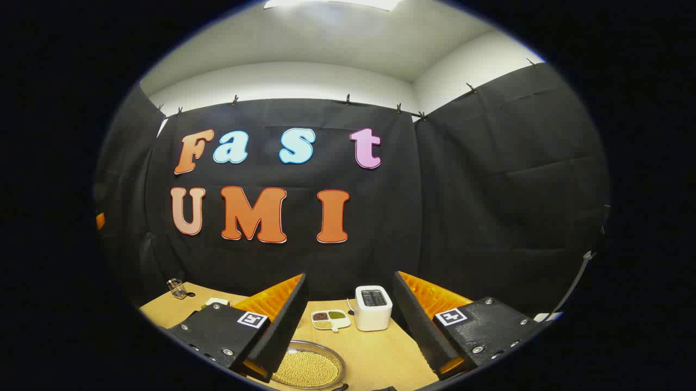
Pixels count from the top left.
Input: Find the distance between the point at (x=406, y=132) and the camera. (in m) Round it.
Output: Approximately 1.11 metres.
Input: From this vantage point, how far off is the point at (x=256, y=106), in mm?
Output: Approximately 858 millimetres.
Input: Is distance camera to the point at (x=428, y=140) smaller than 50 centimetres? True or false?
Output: False.
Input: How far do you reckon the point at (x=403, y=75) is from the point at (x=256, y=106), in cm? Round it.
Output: Approximately 204 centimetres.
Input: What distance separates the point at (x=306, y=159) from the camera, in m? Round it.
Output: Approximately 0.89 metres.
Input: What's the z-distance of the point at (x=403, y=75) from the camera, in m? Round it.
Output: Approximately 1.73 metres.
